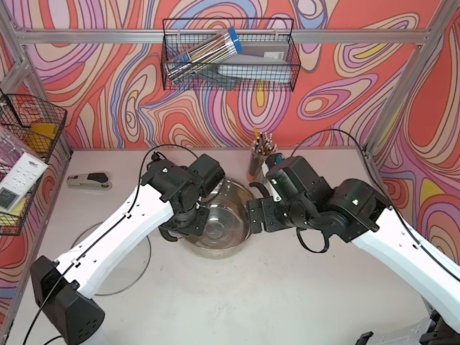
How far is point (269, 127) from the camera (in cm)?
119.4
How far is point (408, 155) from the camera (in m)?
1.036
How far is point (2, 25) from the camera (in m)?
0.861
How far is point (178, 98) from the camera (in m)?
1.100
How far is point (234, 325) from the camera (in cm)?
82.5
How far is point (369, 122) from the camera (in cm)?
118.9
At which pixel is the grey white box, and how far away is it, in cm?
(258, 61), 89.3 cm
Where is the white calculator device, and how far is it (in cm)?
(27, 172), 69.3 cm
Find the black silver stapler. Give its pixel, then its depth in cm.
(90, 180), 107.6 cm
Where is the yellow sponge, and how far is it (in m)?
(40, 135), 0.790 m
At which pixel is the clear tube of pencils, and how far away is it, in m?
(227, 44), 0.788 m
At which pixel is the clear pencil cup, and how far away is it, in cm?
(263, 145), 100.6 cm
